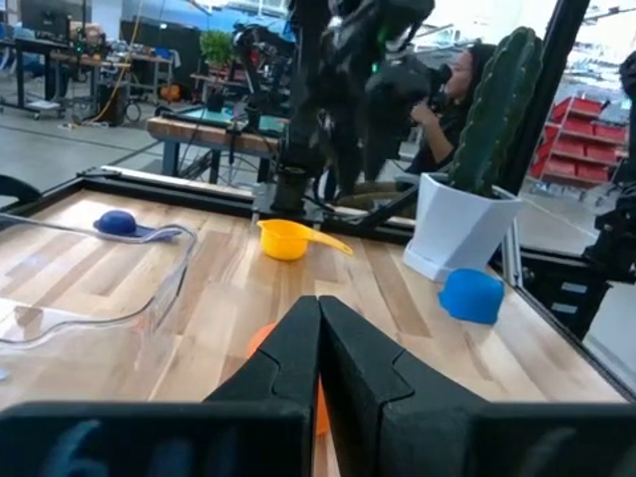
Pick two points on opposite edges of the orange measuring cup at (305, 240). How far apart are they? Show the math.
Real span ≈ 11.3 cm
Edge pixels: (260, 240), (338, 240)
Span in pixels = 338 - 260 = 78 px
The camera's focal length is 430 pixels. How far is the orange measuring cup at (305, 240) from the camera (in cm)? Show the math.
Distance from the camera = focal length · real span / span in pixels = 430 · 11.3 / 78 = 62.3 cm
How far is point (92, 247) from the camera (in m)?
0.549
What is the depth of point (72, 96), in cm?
528.4
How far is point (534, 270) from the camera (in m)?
0.775
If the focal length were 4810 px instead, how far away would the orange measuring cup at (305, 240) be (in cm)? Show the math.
Distance from the camera = focal length · real span / span in pixels = 4810 · 11.3 / 78 = 696.8 cm
